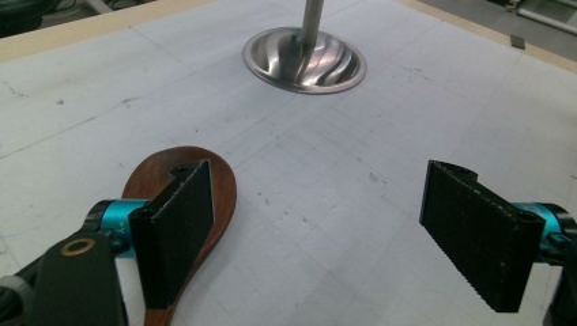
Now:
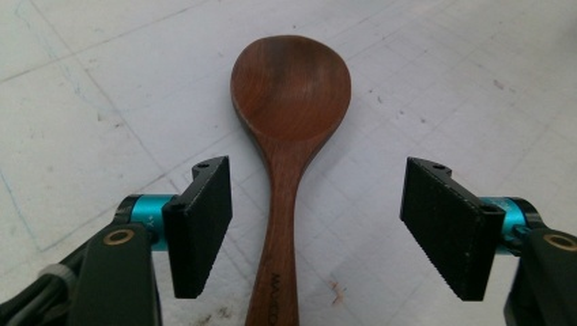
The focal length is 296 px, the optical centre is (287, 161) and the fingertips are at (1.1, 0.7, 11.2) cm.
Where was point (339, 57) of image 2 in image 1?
[228, 166]
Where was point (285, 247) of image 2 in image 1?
out of view
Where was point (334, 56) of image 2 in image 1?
[223, 165]
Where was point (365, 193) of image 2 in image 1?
[243, 304]
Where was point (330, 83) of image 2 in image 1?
[218, 193]
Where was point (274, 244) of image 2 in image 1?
out of view
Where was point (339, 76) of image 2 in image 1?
[226, 186]
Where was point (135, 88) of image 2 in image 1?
[26, 209]
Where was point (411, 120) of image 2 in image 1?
[294, 220]
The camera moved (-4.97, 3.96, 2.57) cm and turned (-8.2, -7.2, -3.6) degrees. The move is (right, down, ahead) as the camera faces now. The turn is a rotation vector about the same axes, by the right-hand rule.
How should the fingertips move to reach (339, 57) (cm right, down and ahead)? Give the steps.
In image 1: (228, 166)
Lens distortion: small
With the camera's turn undone = (228, 166) rotated by (8.2, 7.2, 3.6) degrees = (267, 121)
Shift in x = 267 - 339 = -72 px
Pixels from centre = 267 - 287 = -20 px
Depth = (focal length * move right - pixels from centre * move ahead) / shift = (296 * (-4.97) - (-20) * 2.57) / (-72) = (-1471.12 - (-51.4)) / (-72) = -1419.72 / (-72) = 19.7 cm
Right of the camera = (x - centre x) * depth / focal length = (339 - 287) * 19.7 / 296 = 3.5 cm
Down from the camera = (y - centre y) * depth / focal length = (57 - 161) * 19.7 / 296 = -6.9 cm
From the fingertips = (right, down, depth) - fingertips = (3.5, -6.9, 19.7) - (1.1, 0.7, 11.2) = (2.4, -7.6, 8.5) cm
Between the fingers? no
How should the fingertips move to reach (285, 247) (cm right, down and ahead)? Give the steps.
In image 1: out of view, so can't triangulate
Depth by eye ~ 12.7 cm
Right of the camera = (x - centre x) * depth / focal length = (285 - 287) * 12.7 / 296 = -0.1 cm
Down from the camera = (y - centre y) * depth / focal length = (247 - 161) * 12.7 / 296 = 3.7 cm
From the fingertips = (right, down, depth) - fingertips = (-0.1, 3.7, 12.7) - (1.1, 0.7, 11.2) = (-1.2, 3.0, 1.5) cm
Between the fingers? no
